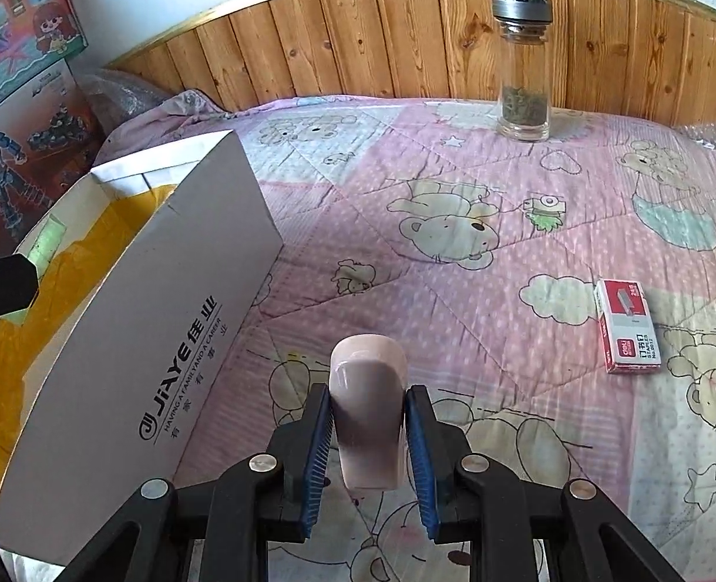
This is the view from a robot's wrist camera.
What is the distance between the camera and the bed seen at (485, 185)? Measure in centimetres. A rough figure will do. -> 33
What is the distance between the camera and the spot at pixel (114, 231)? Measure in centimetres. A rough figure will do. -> 35
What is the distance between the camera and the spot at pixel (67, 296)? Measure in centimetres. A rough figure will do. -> 29
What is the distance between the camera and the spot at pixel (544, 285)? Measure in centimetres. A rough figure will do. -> 24
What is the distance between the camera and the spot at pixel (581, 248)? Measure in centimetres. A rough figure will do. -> 25
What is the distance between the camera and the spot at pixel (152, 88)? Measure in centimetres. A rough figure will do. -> 62
